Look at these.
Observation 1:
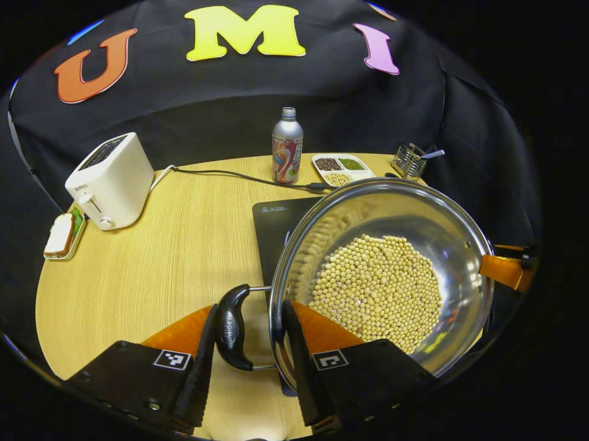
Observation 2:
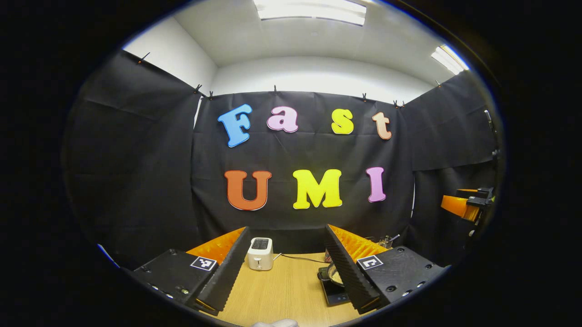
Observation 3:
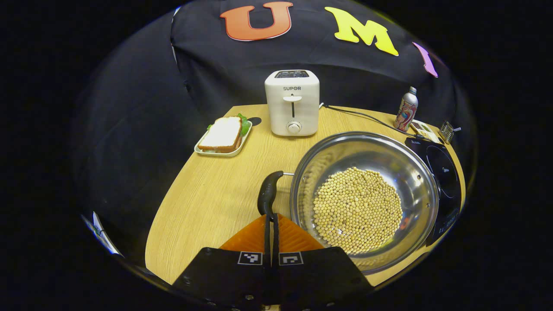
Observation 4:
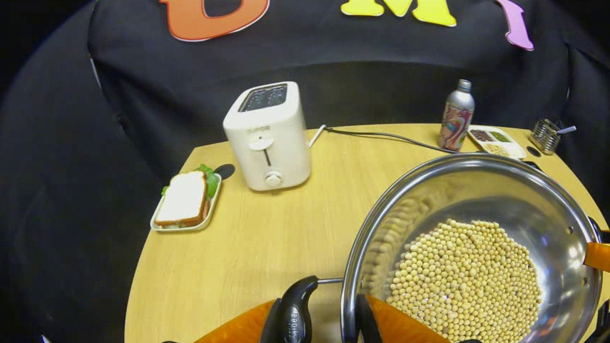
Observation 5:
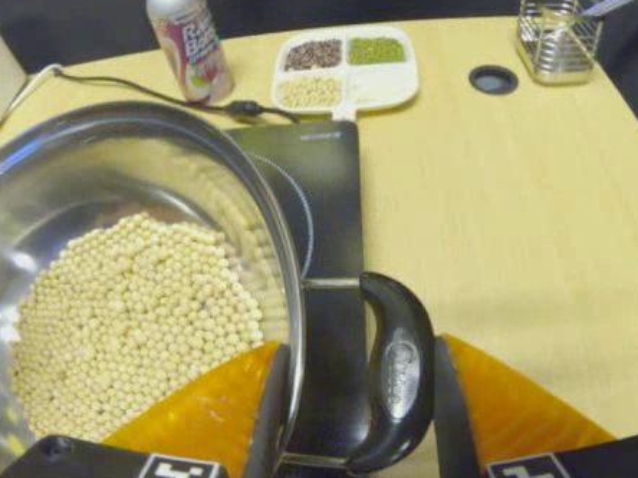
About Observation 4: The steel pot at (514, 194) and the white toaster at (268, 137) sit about 13 inches from each other.
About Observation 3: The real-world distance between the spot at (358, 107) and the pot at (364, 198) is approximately 20 inches.
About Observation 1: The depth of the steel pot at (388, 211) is 8 inches.
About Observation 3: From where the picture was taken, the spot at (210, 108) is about 23 inches away.
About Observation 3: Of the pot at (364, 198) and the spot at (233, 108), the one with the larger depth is the spot at (233, 108).
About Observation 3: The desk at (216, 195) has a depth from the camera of 9 inches.
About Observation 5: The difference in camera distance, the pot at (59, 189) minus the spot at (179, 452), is 6 inches.
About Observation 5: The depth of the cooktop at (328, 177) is 13 inches.
